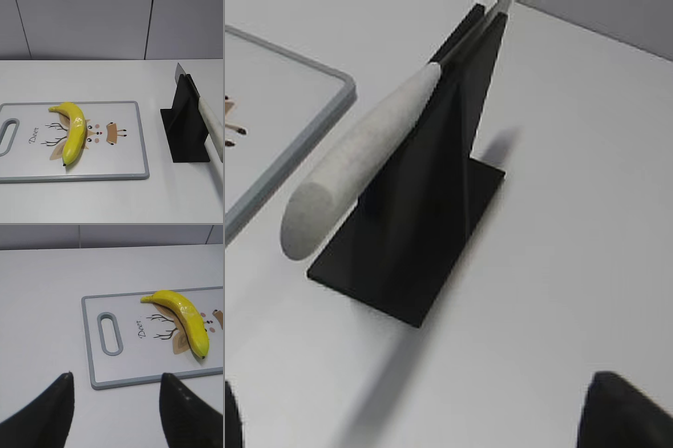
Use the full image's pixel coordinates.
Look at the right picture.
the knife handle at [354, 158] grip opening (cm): 2.1
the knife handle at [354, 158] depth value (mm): 260
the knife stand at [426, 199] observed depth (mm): 396
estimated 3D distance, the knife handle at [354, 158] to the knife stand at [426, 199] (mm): 139
